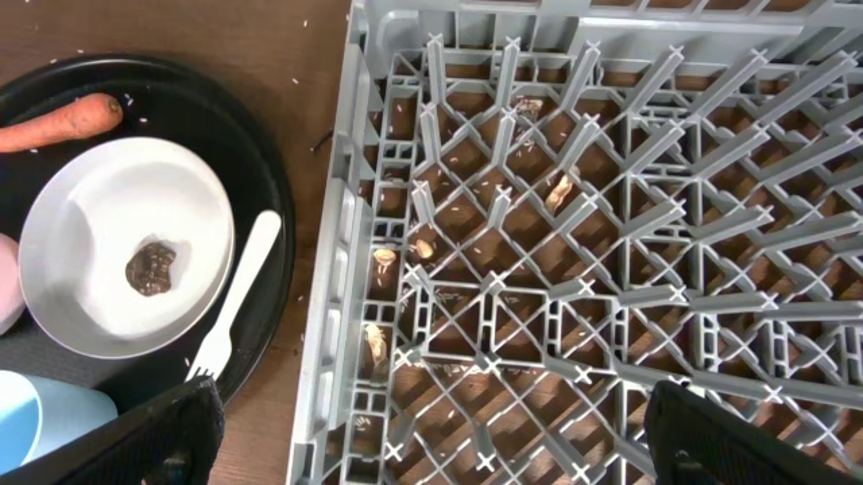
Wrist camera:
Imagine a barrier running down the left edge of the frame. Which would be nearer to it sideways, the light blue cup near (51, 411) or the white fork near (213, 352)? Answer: the light blue cup
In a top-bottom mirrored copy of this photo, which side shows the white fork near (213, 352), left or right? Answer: left
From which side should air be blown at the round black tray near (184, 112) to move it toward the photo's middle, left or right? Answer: left
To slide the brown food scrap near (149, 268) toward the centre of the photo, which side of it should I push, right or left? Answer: left
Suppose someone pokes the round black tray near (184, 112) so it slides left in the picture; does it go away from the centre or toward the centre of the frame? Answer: away from the centre
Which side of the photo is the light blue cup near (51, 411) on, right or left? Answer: left
